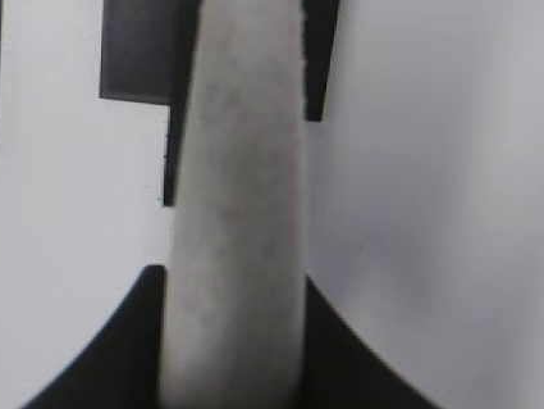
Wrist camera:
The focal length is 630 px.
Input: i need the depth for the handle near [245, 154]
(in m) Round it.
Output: The handle near [245, 154] sits about 0.07 m away.
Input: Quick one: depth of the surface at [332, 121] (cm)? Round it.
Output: That's 23 cm.
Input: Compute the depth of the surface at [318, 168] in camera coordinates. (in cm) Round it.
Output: Its depth is about 23 cm.
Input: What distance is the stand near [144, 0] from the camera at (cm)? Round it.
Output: About 20 cm.
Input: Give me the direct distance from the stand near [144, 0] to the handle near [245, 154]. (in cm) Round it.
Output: They're about 15 cm apart.
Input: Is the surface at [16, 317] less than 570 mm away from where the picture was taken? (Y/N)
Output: Y
